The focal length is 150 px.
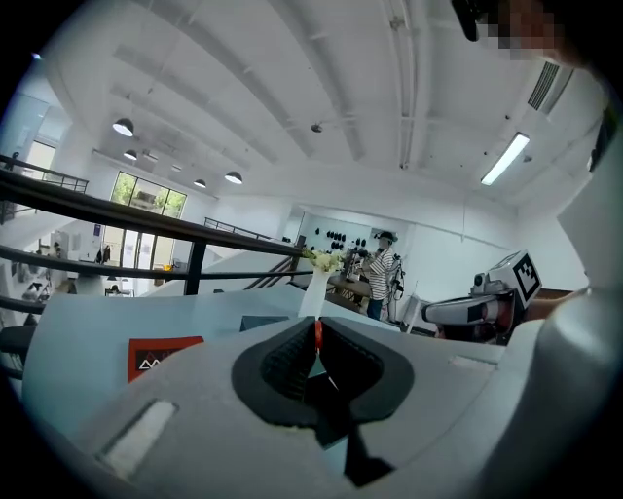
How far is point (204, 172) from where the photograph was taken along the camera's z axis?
507.6cm

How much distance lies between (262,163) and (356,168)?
3340 millimetres

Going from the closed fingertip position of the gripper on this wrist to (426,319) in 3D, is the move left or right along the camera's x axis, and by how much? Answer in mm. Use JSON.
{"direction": "right", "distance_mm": 141}

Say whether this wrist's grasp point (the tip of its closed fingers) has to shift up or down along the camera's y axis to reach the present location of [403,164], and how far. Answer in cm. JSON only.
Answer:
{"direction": "up", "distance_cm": 188.8}

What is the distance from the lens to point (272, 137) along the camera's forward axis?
3494 mm

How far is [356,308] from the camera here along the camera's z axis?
130.3 cm

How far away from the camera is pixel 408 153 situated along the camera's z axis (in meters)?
2.44

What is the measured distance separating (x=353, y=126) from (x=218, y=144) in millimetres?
4170

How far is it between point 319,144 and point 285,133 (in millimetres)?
949

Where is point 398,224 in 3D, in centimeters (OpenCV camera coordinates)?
(244.7, -60.9, 385.8)

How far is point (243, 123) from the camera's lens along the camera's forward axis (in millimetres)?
2983

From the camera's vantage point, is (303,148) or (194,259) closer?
(194,259)

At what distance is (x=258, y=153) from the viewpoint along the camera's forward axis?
4.13 meters

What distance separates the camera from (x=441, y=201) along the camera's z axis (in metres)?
2.57

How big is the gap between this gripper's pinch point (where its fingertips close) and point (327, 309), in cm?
75.9

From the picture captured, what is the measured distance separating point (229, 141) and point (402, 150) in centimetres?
472.3

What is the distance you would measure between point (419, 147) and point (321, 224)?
3.88 m

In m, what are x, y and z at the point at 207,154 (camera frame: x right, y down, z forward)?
(-3.869, -3.354, 4.191)

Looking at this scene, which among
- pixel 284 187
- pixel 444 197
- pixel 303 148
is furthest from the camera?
pixel 284 187

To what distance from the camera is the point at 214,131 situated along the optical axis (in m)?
3.12

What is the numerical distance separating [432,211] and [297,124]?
367.6 cm

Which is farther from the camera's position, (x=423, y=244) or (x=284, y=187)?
(x=284, y=187)

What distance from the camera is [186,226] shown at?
1.602 feet

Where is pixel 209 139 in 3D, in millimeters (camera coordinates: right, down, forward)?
(-3245, -3325, 3440)

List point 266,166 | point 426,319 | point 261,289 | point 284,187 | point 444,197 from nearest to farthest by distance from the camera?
point 426,319 < point 261,289 < point 444,197 < point 284,187 < point 266,166

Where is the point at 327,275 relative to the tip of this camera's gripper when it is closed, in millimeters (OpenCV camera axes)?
(51, 70, 492)

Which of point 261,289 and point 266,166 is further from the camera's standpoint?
point 266,166
